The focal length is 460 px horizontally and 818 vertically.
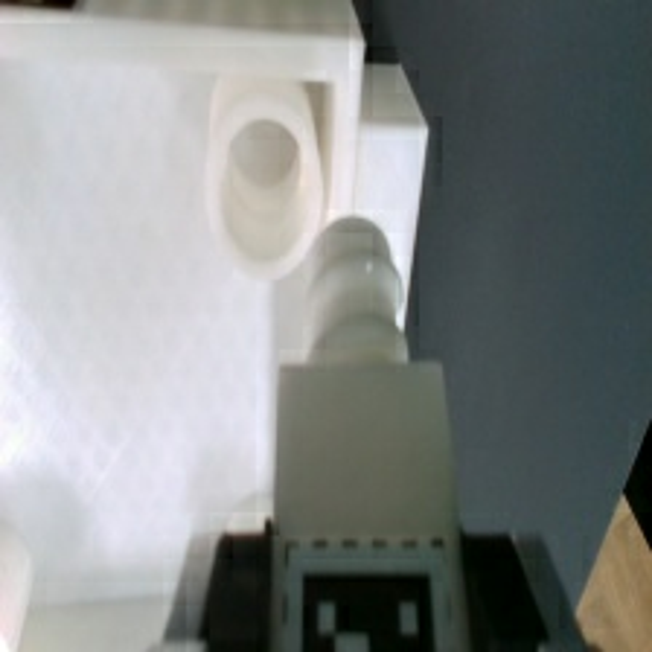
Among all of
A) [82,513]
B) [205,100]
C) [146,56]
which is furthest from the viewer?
[82,513]

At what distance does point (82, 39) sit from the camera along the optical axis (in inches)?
4.18

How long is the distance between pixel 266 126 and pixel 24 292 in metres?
0.09

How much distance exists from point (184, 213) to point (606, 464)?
22.1cm

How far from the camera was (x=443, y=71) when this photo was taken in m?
0.16

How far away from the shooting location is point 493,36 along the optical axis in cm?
15.6

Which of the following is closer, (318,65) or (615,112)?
(318,65)

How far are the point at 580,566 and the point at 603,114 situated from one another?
6.42 inches

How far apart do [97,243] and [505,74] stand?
5.62 inches

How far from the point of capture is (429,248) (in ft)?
0.59

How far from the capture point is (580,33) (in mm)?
159

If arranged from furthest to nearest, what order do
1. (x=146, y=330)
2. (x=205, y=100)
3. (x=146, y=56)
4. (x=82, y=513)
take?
(x=82, y=513) → (x=146, y=330) → (x=205, y=100) → (x=146, y=56)

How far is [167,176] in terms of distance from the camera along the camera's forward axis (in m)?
0.15

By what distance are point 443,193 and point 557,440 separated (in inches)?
4.28

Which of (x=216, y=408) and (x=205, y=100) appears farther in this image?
(x=216, y=408)

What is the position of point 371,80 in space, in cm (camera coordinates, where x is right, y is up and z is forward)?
(1.3, 4.3, 14.5)

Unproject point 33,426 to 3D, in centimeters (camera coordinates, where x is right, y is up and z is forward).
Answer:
(-11.1, -2.2, 17.2)

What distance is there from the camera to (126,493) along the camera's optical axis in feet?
0.62

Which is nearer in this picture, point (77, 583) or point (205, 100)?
point (205, 100)

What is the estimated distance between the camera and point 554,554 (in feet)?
0.86

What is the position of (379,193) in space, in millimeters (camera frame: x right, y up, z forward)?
(14, 21, 135)

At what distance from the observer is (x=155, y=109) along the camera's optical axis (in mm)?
142

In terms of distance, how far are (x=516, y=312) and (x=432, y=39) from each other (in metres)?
0.08
